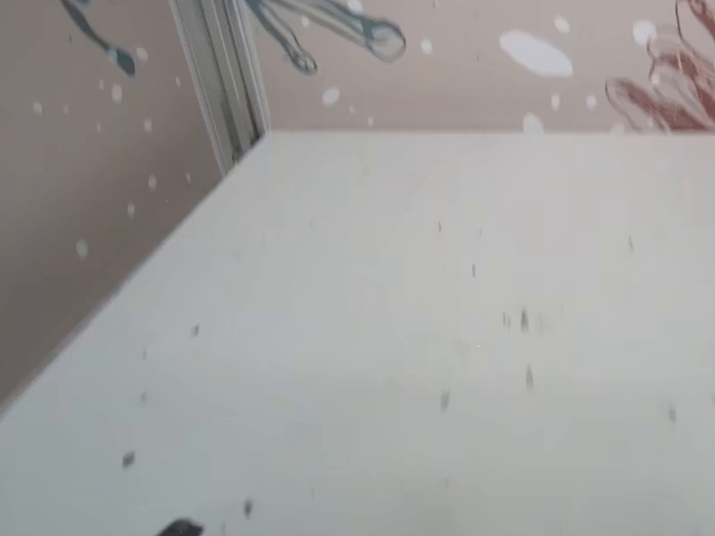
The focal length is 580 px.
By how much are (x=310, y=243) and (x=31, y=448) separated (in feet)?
0.534

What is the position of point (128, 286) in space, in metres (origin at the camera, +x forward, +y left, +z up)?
(0.379, 0.126, -0.008)

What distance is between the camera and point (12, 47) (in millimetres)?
381

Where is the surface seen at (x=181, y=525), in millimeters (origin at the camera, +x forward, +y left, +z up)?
(103, 25, -37)

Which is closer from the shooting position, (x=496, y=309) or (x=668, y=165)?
(x=496, y=309)

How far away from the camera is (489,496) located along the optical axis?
22.7cm

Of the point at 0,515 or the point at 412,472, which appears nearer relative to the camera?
the point at 412,472

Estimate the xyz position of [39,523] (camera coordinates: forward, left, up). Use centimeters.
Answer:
(26.5, 11.6, -8.9)

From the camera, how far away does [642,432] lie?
0.231 metres

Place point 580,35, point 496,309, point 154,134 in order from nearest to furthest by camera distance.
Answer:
point 496,309 < point 580,35 < point 154,134

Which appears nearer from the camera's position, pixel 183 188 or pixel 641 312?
pixel 641 312

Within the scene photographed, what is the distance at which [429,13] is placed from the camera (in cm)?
47.5

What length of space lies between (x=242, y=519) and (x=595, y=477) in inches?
5.33

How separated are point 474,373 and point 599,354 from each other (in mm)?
61

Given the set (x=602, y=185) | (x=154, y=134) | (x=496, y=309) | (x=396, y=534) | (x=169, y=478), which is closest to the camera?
(x=396, y=534)

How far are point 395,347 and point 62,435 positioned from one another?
148mm

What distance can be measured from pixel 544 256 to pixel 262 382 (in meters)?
0.164

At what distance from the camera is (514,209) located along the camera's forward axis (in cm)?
37.3

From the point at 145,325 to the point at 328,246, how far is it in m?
0.105

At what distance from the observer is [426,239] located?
0.365m

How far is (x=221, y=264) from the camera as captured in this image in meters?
0.383

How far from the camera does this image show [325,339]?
1.025 feet

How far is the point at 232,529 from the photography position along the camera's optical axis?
0.244 metres
